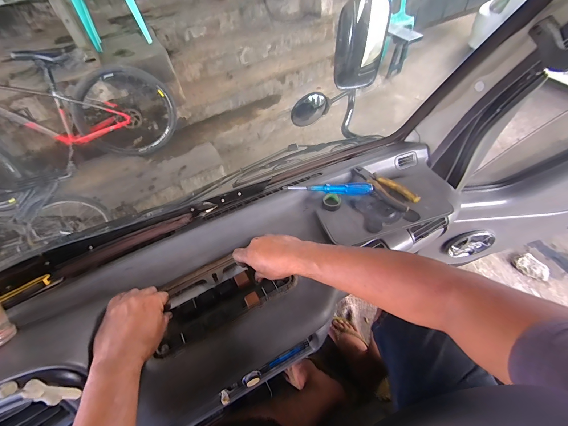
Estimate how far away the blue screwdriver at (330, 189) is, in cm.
59.7
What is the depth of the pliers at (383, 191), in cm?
59.5
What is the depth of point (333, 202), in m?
0.570
